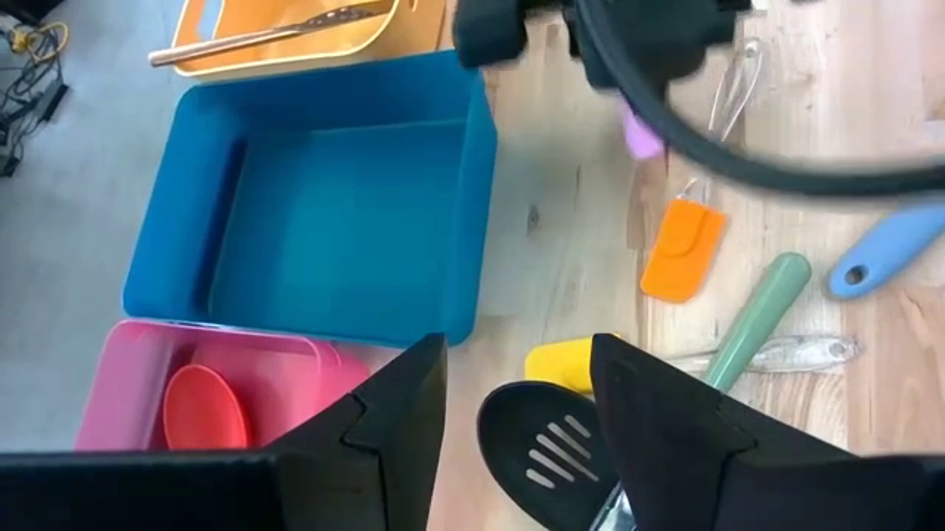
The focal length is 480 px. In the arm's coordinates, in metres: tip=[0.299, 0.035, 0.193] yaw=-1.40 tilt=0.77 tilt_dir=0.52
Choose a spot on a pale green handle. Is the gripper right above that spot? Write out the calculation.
Pale green handle: pixel (786, 278)
Spot straight below the gripper: (599, 414)
Offset right in the image ≈ 0.105 m
Offset up in the image ≈ 0.065 m
Image right, in the arm's axes = (cos(yaw), sin(yaw)) = (cos(-1.40), sin(-1.40)) = (0.170, -0.985)
Image up, in the arm's axes = (-sin(yaw), cos(yaw)) = (0.985, 0.170)
Move = offset right · image right + offset up · image up = 0.105 · (0.170, -0.985) + 0.065 · (0.985, 0.170) = (0.082, -0.092) m
New position = tip + move = (0.299, 0.035) + (0.082, -0.092) = (0.381, -0.057) m
Length of the move = √(0.082² + (-0.092)²) = 0.123 m
Lined up (within 0.02 m)? 0.123 ≥ 0.02, so no
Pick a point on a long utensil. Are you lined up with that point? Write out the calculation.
Long utensil: pixel (306, 28)
Spot straight below the gripper: (599, 414)
Offset right in the image ≈ -0.193 m
Offset up in the image ≈ 0.293 m
Image right, in the arm's axes = (cos(yaw), sin(yaw)) = (cos(-1.40), sin(-1.40)) = (0.170, -0.985)
Image up, in the arm's axes = (-sin(yaw), cos(yaw)) = (0.985, 0.170)
Move = offset right · image right + offset up · image up = -0.193 · (0.170, -0.985) + 0.293 · (0.985, 0.170) = (0.256, 0.240) m
New position = tip + move = (0.299, 0.035) + (0.256, 0.240) = (0.555, 0.275) m
Length of the move = √(0.256² + 0.240²) = 0.351 m
Lined up (within 0.02 m)? 0.351 ≥ 0.02, so no
